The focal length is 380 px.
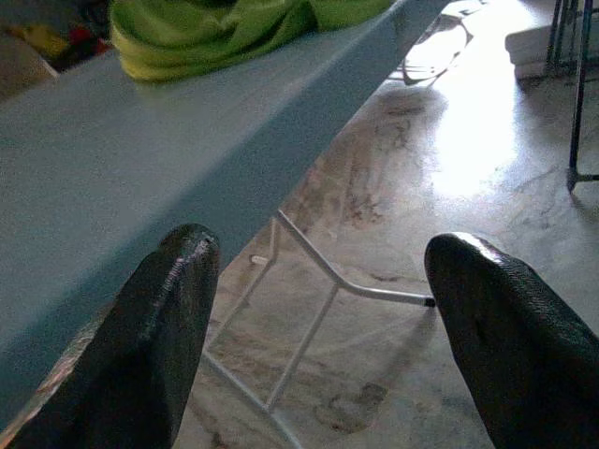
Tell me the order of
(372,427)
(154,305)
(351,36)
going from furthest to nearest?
(372,427)
(351,36)
(154,305)

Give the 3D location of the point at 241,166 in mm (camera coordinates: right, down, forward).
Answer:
(-26, -24, 161)

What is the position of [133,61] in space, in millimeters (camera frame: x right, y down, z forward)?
(-124, -119, 276)

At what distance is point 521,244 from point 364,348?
477 millimetres

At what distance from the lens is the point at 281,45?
260mm

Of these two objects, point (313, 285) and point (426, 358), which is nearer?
point (426, 358)

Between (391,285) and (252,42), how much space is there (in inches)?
31.47

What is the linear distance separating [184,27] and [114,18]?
0.192ft

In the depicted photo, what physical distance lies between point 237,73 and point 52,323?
0.601 feet

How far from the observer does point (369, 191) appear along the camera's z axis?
51.09 inches

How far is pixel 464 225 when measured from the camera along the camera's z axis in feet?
3.44

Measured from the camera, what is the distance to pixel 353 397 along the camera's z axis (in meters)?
0.78

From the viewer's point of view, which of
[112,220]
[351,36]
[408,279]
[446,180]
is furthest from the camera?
[446,180]

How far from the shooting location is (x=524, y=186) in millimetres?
1106

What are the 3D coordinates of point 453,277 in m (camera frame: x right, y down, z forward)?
(0.035, 0.012, 0.089)

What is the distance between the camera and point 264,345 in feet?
2.99

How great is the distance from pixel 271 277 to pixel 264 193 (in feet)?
2.98

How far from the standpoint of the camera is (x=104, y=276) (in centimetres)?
12.0

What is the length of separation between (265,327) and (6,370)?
2.890ft

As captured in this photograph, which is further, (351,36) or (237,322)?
(237,322)

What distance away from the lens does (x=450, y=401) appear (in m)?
0.73

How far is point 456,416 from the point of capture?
0.71 m

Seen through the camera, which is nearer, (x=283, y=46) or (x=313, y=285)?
(x=283, y=46)
